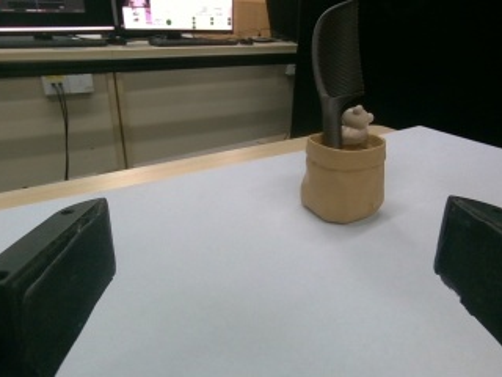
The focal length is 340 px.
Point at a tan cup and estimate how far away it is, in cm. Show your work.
Location: (342, 181)
Edge pixels: (303, 177), (383, 179)
Span in the image = sqrt((383 - 303)^2 + (179 - 177)^2) = 80 px
Actual span ≈ 7.7 cm
Depth = focal length * actual span / span in the image = 340 * 7.7 / 80 = 32.7 cm
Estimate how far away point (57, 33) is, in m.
1.467
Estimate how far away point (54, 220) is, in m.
0.078
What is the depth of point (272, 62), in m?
1.298
